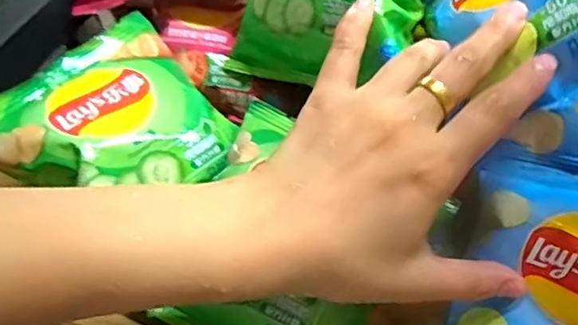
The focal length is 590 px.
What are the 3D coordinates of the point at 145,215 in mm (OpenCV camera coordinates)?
(-54, 21, 235)

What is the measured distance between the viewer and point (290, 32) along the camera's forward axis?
0.340m

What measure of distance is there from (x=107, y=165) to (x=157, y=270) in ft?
0.366

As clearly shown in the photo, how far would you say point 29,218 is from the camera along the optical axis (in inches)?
8.91

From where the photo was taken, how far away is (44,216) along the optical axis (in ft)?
0.749

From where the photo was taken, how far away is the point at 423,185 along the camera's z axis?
23.0cm

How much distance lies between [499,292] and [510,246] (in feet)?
0.075

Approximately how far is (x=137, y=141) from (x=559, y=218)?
0.703 ft

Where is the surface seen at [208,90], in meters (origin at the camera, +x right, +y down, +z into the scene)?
(-0.048, -0.043, 0.380)

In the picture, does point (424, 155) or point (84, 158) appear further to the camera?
point (84, 158)

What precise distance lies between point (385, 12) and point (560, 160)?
0.115 m

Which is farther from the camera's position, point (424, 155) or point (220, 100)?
point (220, 100)

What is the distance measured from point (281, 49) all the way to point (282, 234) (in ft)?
0.517

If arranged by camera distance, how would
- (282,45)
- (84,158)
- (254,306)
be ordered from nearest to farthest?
(254,306), (84,158), (282,45)

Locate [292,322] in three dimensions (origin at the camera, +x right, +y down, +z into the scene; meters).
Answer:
(0.002, 0.073, 0.267)

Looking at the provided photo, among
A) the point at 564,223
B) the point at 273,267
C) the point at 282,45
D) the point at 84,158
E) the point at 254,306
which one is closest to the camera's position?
the point at 273,267

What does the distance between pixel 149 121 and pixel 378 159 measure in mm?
150

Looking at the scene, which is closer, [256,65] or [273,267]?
[273,267]

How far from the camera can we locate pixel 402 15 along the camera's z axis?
31.7 cm

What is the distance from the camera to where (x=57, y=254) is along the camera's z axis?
217 mm

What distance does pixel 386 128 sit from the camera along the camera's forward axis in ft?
0.766

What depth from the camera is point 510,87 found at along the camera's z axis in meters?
0.241

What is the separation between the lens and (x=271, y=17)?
1.133ft
